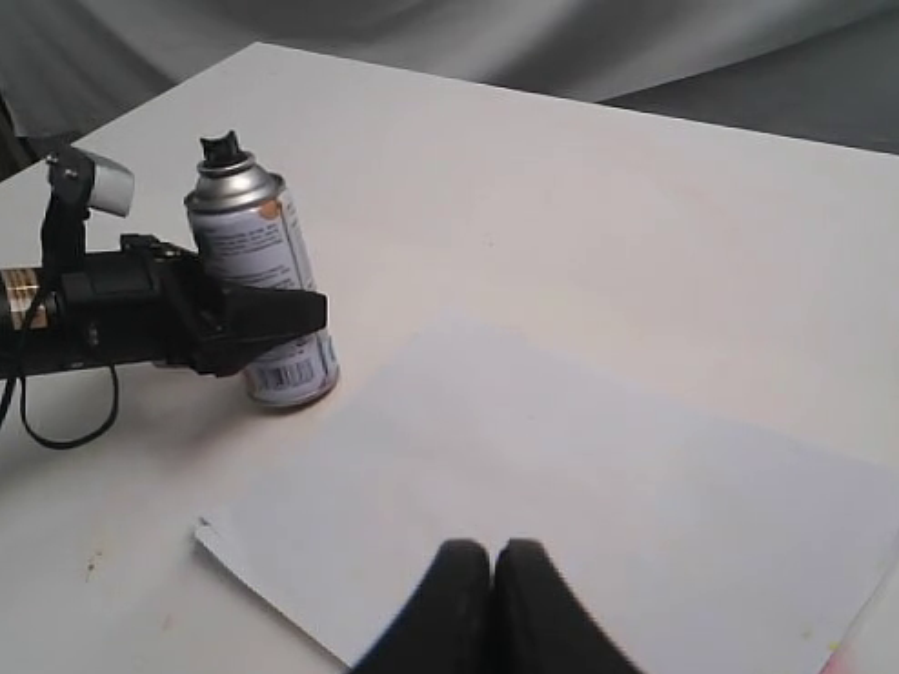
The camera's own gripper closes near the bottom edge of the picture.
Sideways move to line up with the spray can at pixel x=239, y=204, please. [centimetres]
From here, 12.5cm left.
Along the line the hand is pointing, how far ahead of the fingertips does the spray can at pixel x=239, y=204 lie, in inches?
15.3in forward.
